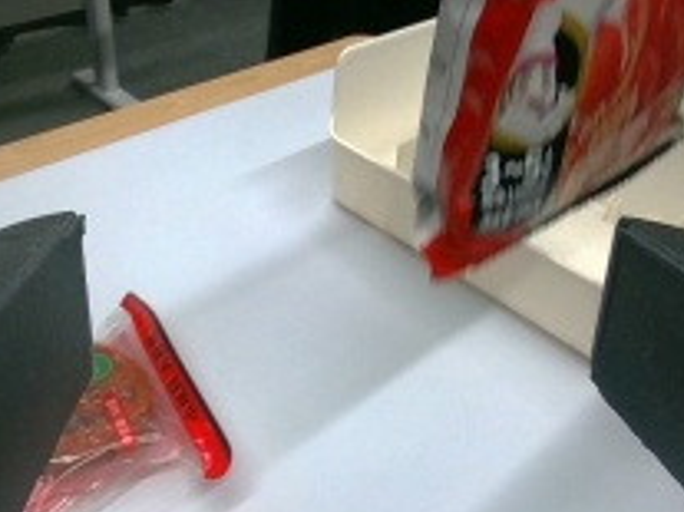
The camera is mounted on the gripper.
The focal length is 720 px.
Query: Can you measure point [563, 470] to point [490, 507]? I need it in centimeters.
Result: 4.1 cm.
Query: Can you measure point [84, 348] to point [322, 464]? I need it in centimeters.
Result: 22.0 cm.
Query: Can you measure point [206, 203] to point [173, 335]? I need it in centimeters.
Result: 11.8 cm.
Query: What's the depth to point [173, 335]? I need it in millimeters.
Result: 354 mm.
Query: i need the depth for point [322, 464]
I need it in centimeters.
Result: 30.3 cm.
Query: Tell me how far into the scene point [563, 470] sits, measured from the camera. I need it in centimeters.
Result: 31.3 cm.
